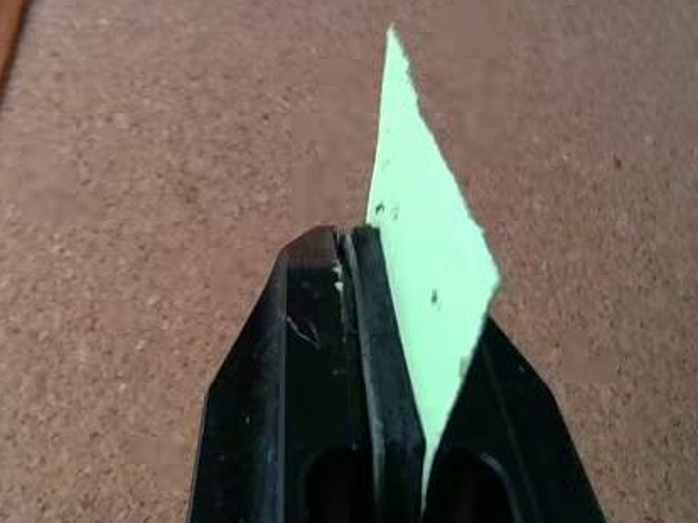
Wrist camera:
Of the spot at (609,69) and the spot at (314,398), the spot at (314,398) is higher.
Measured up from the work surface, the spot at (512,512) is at one hundred ten millimetres.
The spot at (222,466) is one hundred twelve millimetres above the work surface.
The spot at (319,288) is one hundred six millimetres above the work surface.
